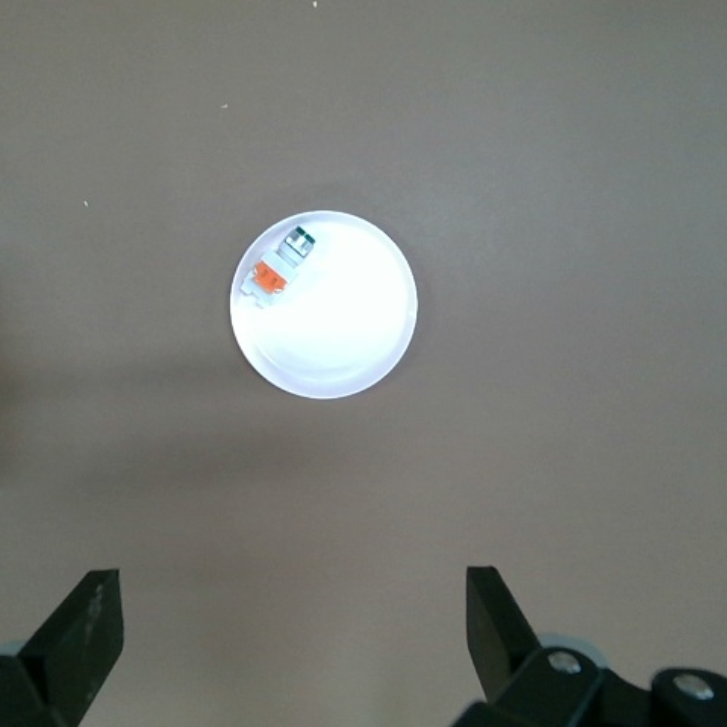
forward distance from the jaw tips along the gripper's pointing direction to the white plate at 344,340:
44.2 cm
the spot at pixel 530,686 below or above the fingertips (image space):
below
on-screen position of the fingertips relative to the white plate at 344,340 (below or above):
below
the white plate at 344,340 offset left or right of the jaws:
2.8 cm to the right
